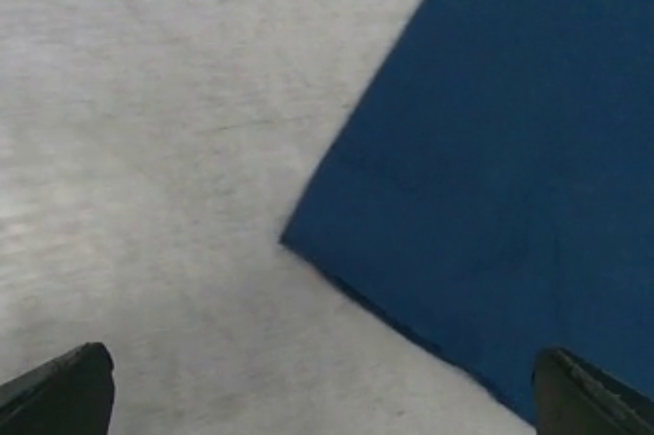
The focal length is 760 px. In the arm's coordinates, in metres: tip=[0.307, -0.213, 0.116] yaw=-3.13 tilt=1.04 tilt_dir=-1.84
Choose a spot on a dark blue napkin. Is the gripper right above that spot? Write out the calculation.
Dark blue napkin: at (562, 169)
Where the gripper would land: (201, 354)
Offset right in the image ≈ 0.140 m
Offset up in the image ≈ 0.073 m
Image right, in the arm's axes = (cos(yaw), sin(yaw)) = (cos(-3.13), sin(-3.13)) = (-1.000, -0.012)
Image up, in the arm's axes = (-sin(yaw), cos(yaw)) = (0.012, -1.000)
Move = offset right × image right + offset up × image up = 0.140 × (-1.000, -0.012) + 0.073 × (0.012, -1.000) = (-0.139, -0.075) m
New position = tip + move = (0.307, -0.213) + (-0.139, -0.075) = (0.168, -0.288) m
Length of the move = √((-0.139)² + (-0.075)²) = 0.158 m
Lined up (within 0.02 m)? 0.158 ≥ 0.02, so no
